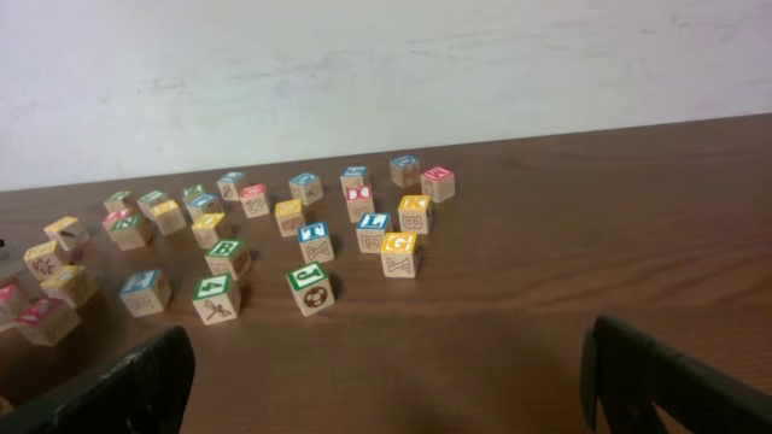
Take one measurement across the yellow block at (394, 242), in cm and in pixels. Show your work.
Physical span ≈ 3.0 cm
Opposite edges: (382, 242), (415, 242)
Span in the image = 415 − 382 = 33 px
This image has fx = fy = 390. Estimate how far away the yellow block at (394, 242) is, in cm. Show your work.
Depth = focal length × physical span / span in the image = 390 × 3.0 / 33 = 35.5 cm
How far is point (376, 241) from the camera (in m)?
0.385
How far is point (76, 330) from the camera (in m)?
0.362
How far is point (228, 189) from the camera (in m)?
0.535
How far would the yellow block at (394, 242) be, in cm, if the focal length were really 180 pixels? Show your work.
Depth = focal length × physical span / span in the image = 180 × 3.0 / 33 = 16.4 cm
